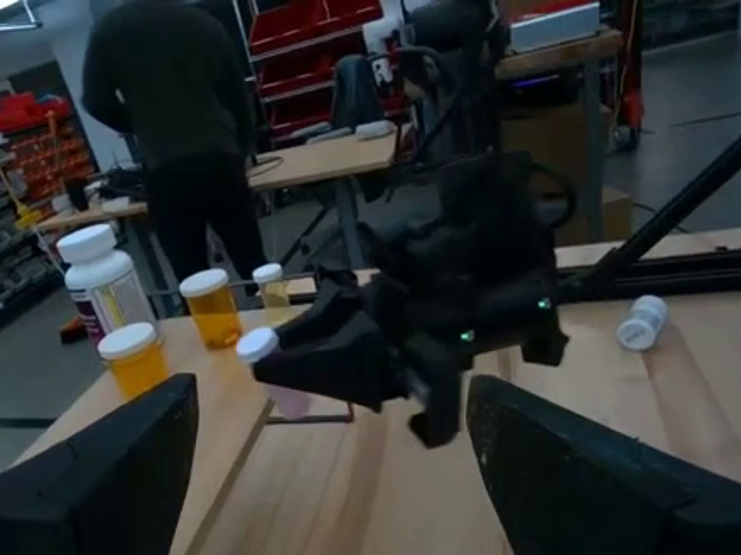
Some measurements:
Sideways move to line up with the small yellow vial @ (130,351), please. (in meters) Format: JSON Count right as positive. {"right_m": -0.136}
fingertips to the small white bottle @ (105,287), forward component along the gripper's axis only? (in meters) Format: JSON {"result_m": 0.382}
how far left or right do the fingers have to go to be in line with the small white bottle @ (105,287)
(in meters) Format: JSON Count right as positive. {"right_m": -0.185}
